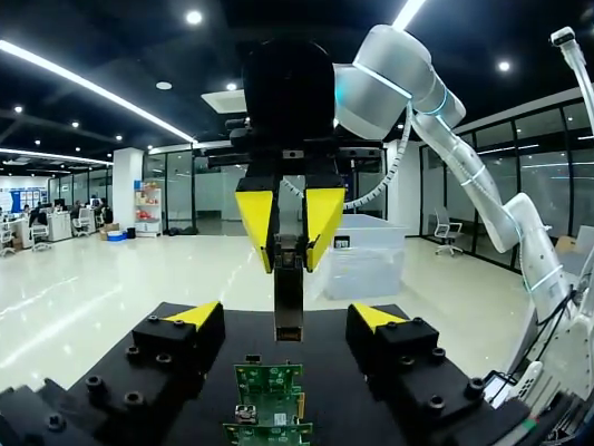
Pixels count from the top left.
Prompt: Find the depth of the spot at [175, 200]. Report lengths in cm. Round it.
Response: Around 534 cm.

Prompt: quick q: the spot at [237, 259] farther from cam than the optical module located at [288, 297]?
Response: Yes.

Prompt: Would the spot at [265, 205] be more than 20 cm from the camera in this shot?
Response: No.

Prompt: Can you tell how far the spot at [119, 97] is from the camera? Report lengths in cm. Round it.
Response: Around 210 cm.

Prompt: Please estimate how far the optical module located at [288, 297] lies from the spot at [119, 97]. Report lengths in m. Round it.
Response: Around 3.51 m.

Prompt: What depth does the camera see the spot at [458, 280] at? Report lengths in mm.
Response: Around 2783 mm.

